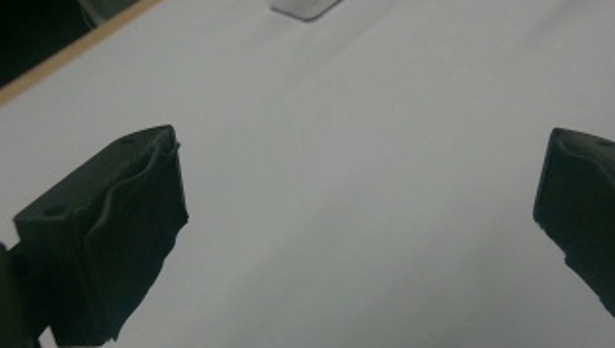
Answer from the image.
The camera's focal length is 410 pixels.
(1) How big is the depth gap between the surface at (560, 29) and the surface at (466, 238)?
[1] 3.9 in
[2] 2.2 in
[3] 6.7 in
Solution: 2
(2) How big is the depth gap between the surface at (434, 236) and the surface at (130, 224)?
[1] 2.0 in
[2] 6.0 in
[3] 3.5 in
[4] 10.6 in
Solution: 3
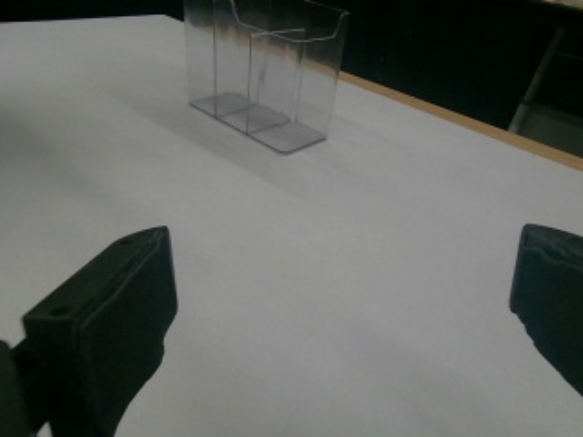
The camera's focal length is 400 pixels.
(3) How big is the depth gap between the surface at (405, 374) and the surface at (540, 312)?
[1] 3.4 in
[2] 2.2 in
[3] 5.4 in
[4] 8.5 in
Solution: 1
(4) How big is the depth gap between the surface at (372, 175) and the surface at (490, 359)?
[1] 2.4 in
[2] 5.0 in
Solution: 2
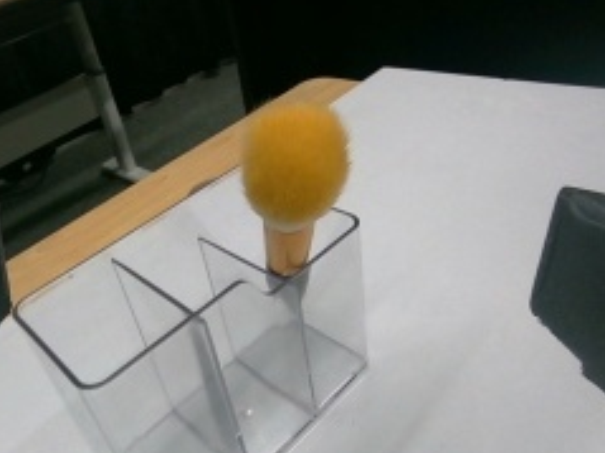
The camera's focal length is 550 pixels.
(5) How big is the depth gap between the surface at (416, 363) and the surface at (110, 256)?
[1] 2.7 in
[2] 1.8 in
Solution: 1
(6) How big is the depth gap between the surface at (99, 8) and the surface at (110, 287)?
[1] 202.2 in
[2] 120.3 in
[3] 71.6 in
Solution: 3
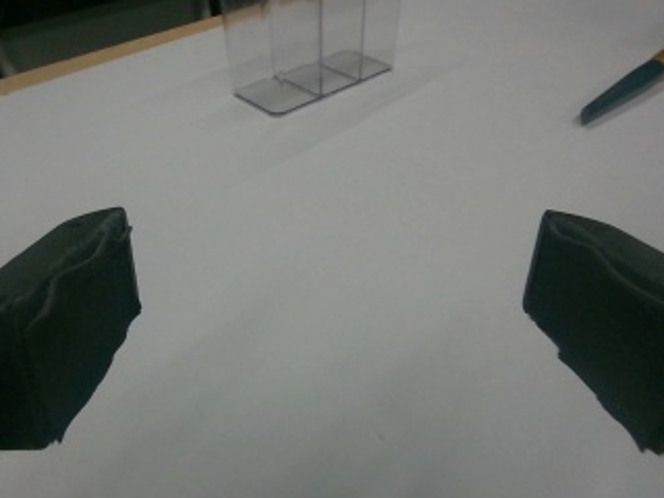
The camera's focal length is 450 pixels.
(7) How big is the depth gap between the surface at (443, 57) and the surface at (353, 63)?
[1] 1.4 in
[2] 4.0 in
[3] 2.4 in
[4] 6.6 in
Solution: 3
